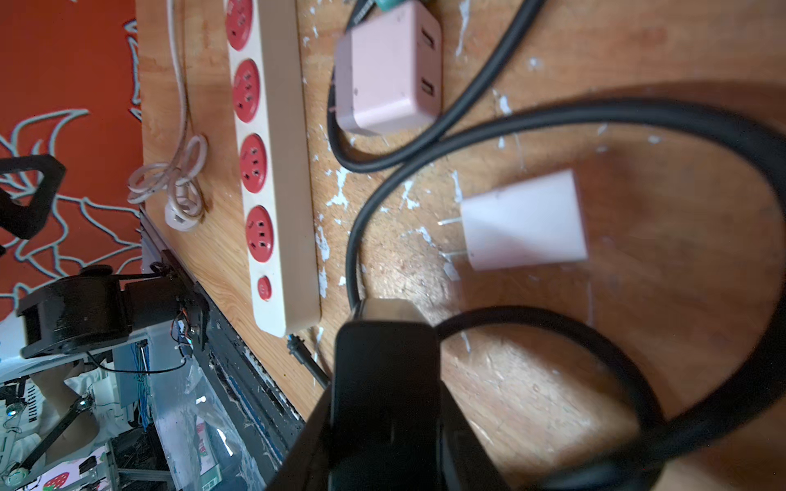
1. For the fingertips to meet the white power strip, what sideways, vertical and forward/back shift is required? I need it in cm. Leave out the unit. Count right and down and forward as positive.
-7.3, -4.7, 11.2
